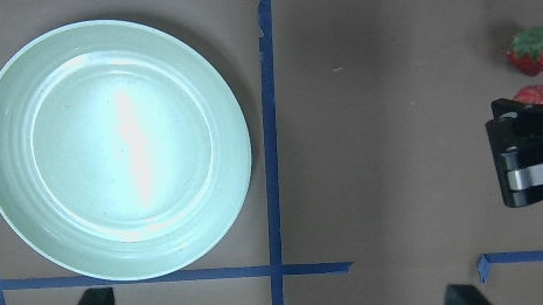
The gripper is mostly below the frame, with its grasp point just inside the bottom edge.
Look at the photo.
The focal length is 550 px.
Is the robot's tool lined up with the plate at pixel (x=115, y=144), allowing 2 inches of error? no
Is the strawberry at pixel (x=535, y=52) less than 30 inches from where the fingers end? yes
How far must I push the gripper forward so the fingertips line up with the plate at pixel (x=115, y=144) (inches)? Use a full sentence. The forward distance from the fingertips along the approach axis to the plate at pixel (x=115, y=144) is 10.0 inches.
